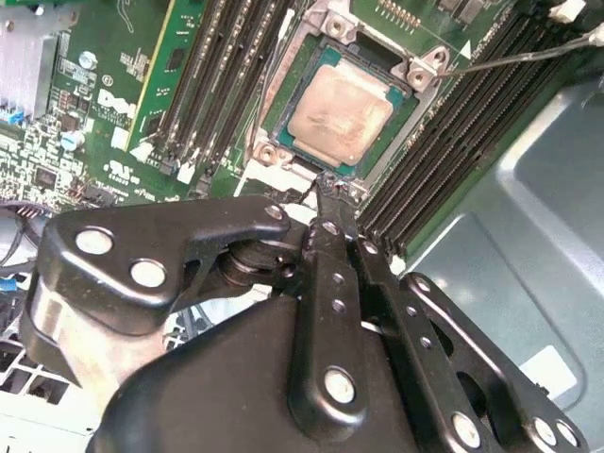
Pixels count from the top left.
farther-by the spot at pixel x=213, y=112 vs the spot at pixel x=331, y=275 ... 10.0 cm
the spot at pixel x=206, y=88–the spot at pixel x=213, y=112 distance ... 1.3 cm
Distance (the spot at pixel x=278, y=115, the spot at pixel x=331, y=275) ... 12.2 cm
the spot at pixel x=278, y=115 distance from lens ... 19.2 cm
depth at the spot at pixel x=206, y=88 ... 18.4 cm
